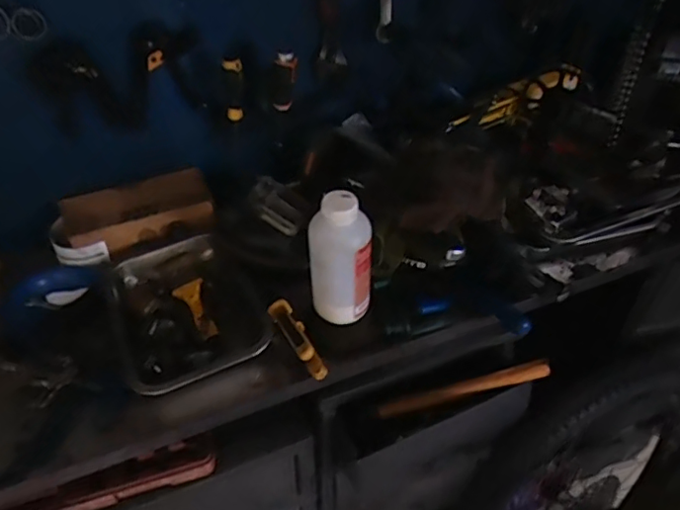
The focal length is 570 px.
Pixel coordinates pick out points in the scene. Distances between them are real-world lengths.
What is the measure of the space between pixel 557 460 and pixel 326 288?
0.744 meters

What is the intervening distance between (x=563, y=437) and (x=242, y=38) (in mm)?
777

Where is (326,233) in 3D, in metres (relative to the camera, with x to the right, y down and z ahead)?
(-0.015, -0.024, 0.639)

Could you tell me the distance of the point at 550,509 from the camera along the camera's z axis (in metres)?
1.176

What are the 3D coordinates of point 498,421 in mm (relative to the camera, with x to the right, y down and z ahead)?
(244, 256, 883)

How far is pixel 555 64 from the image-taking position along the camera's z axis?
101.7 cm

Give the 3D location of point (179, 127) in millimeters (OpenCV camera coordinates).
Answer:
(-240, -190, 859)

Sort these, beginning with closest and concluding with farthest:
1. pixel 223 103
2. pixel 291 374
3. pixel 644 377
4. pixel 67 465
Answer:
1. pixel 67 465
2. pixel 291 374
3. pixel 223 103
4. pixel 644 377

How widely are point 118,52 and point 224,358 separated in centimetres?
43.0

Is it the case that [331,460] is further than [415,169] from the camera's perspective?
Yes

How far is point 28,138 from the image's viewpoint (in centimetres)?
78.9

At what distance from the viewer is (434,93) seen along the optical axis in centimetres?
98.9

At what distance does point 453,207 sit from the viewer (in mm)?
788

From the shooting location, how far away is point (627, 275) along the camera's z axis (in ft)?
3.035

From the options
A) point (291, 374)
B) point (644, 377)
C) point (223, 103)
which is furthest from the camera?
point (644, 377)

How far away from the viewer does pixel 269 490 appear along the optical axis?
2.742 ft

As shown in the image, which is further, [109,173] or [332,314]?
[109,173]

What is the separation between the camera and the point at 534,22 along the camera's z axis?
1038 millimetres

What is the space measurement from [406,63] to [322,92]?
15.2cm

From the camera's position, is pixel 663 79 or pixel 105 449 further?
pixel 663 79

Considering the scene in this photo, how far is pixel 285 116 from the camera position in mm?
900

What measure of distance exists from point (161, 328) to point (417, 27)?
0.614 m

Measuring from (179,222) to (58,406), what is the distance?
1.052ft
